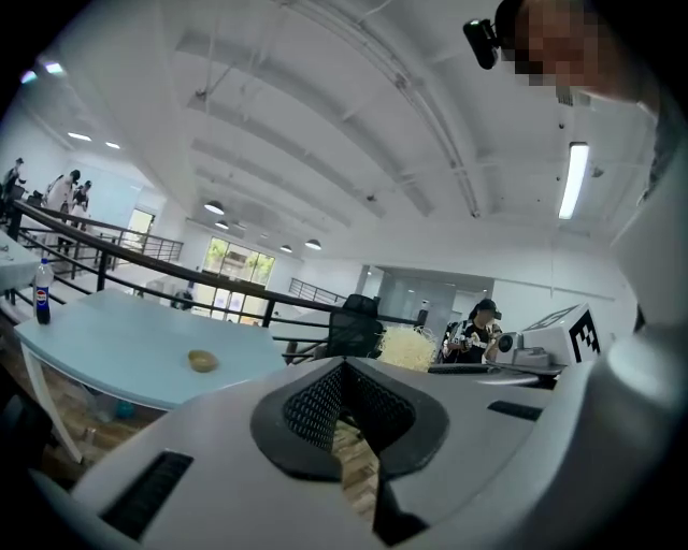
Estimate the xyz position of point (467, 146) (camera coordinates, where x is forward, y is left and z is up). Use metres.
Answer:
(1.497, -1.670, 1.743)

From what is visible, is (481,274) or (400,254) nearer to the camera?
(481,274)

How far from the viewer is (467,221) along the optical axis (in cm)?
294.2

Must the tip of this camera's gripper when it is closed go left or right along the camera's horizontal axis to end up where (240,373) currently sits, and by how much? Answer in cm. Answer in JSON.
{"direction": "left", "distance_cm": 44.2}

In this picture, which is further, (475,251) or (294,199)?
(294,199)

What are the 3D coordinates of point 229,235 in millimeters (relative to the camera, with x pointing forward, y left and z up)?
(6300, 4981, 1836)

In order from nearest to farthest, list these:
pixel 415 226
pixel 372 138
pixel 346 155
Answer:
pixel 372 138 < pixel 346 155 < pixel 415 226

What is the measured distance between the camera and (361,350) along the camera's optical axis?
56.09 inches

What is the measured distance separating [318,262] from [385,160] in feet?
15.46

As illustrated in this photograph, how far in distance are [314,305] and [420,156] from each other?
2.87 m

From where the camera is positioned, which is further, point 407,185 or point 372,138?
point 407,185

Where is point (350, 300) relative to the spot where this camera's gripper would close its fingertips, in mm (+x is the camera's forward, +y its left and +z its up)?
(1454, -81, -173)

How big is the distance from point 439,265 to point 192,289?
9.01m

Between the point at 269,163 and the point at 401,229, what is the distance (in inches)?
156.34

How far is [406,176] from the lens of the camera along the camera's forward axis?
2824mm

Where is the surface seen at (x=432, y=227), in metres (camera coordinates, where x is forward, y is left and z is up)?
(3.560, -2.202, 1.210)

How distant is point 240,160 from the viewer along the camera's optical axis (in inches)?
136.04

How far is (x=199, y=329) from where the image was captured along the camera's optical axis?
74.7 centimetres

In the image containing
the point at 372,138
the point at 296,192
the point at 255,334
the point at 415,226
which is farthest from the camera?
the point at 296,192

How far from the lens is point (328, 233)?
6.69 meters

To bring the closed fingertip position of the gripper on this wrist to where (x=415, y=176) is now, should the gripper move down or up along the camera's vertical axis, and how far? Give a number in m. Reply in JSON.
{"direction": "up", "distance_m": 1.996}

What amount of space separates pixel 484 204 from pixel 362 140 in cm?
245.3

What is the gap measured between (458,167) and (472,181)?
1.264ft

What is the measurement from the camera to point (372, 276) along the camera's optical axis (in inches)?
217.15

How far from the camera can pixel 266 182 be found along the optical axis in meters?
4.04

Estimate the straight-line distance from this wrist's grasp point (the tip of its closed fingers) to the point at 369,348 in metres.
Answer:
1.48

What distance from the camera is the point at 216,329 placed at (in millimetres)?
850
